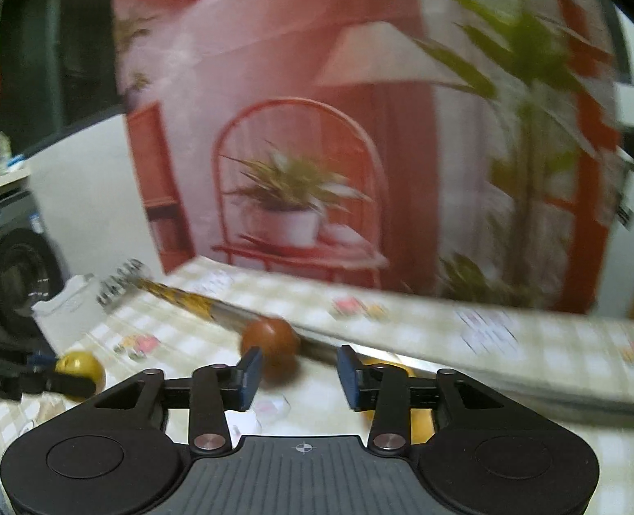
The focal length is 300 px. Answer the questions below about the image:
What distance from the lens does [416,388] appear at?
82mm

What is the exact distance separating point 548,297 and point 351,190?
479 millimetres

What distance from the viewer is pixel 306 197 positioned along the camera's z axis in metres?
0.653

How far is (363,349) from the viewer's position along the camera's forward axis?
0.323m

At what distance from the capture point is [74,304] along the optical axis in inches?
36.53

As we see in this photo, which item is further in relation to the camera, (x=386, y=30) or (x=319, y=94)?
(x=319, y=94)

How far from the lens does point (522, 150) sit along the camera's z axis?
437mm

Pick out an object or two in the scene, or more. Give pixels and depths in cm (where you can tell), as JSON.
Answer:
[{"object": "yellow fruit", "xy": [421, 422]}, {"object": "brown-red fruit", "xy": [269, 342], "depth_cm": 30.4}]

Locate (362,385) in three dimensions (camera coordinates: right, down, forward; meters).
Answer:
(0.015, 0.041, 0.092)

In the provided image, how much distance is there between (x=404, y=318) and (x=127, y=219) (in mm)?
1256

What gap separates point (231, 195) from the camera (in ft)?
2.379

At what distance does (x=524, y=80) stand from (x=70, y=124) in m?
1.741

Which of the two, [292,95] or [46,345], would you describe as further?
[46,345]

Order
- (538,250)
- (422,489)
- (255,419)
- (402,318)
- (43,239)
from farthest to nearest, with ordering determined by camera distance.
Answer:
(43,239)
(538,250)
(402,318)
(255,419)
(422,489)

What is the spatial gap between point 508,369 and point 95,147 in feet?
5.127

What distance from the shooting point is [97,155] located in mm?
1067

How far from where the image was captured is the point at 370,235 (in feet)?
2.092

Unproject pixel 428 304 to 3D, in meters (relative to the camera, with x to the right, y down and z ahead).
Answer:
(0.164, 0.066, 0.425)
